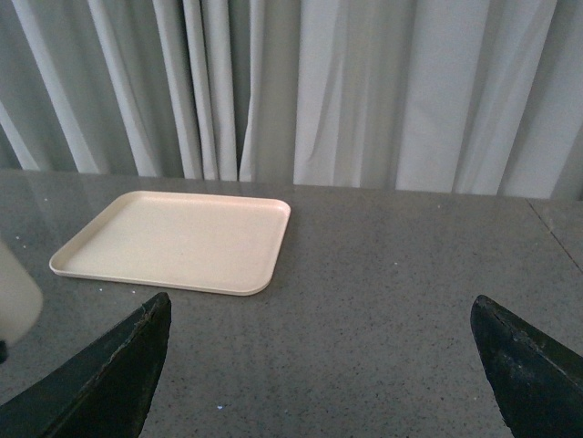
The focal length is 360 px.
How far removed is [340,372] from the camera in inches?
13.86

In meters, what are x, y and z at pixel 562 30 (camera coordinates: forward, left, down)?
(0.492, -0.370, -0.263)

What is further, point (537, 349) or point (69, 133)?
point (69, 133)

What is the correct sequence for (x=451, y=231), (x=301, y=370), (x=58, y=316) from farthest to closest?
(x=451, y=231) → (x=58, y=316) → (x=301, y=370)

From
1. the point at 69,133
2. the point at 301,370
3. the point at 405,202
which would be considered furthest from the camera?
the point at 69,133

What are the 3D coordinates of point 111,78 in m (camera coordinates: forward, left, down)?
(0.629, 0.315, -0.254)

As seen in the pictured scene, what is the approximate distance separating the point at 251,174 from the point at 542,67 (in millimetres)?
498

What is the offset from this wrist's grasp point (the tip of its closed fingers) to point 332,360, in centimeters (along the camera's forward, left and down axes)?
(26.3, -3.2, 11.5)

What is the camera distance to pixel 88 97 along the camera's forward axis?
69.1cm

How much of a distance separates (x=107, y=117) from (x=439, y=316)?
27.25 inches

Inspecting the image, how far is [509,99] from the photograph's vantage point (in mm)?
535

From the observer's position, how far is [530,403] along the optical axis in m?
0.078

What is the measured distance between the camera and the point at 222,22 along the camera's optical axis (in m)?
0.553

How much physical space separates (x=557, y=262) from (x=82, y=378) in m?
0.587

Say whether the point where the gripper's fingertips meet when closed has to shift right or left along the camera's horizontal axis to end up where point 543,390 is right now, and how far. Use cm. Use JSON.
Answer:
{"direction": "right", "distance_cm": 4.4}

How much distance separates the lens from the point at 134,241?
542 millimetres

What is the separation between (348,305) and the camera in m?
0.429

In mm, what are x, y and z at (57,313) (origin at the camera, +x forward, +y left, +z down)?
(423, 275, 106)

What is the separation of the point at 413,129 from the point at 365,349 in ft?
1.266

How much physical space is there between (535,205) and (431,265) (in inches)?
11.17

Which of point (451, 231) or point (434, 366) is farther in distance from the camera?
point (451, 231)

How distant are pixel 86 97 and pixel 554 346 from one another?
2.637ft

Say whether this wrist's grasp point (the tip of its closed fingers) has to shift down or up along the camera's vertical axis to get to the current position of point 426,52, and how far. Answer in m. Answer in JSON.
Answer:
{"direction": "up", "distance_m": 0.273}

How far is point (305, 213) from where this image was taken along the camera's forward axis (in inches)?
23.82

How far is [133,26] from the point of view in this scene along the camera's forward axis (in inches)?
23.82

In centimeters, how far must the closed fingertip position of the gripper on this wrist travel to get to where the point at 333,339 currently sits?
30.6

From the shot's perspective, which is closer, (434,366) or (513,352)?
(513,352)
